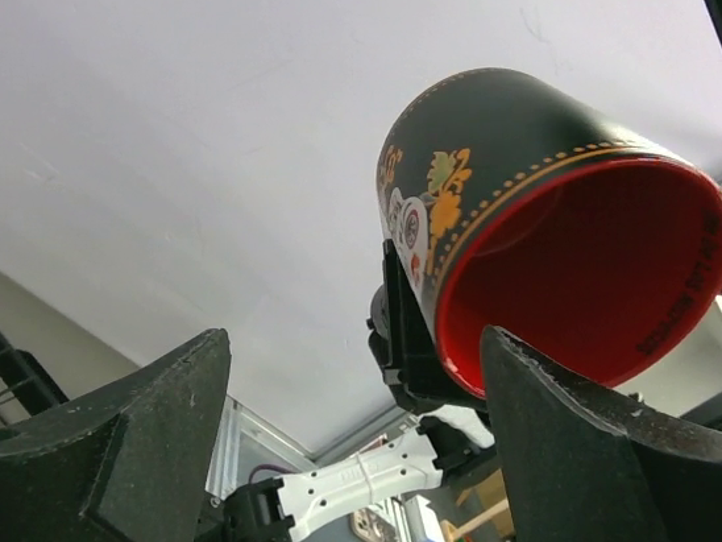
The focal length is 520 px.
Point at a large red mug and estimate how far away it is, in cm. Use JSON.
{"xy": [543, 223], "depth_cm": 25.3}
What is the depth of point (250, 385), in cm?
91.0
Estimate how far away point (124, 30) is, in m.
0.61
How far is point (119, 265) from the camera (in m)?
0.76
